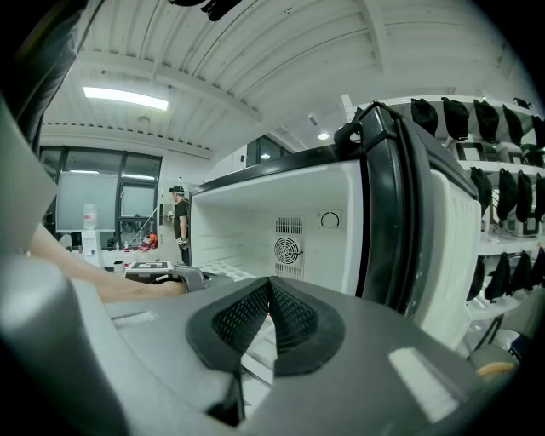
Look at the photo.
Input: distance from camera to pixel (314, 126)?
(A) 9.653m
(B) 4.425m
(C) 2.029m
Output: B
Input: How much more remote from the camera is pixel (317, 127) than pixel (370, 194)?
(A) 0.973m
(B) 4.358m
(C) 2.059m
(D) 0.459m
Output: B
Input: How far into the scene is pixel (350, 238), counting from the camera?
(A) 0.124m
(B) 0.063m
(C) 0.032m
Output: A
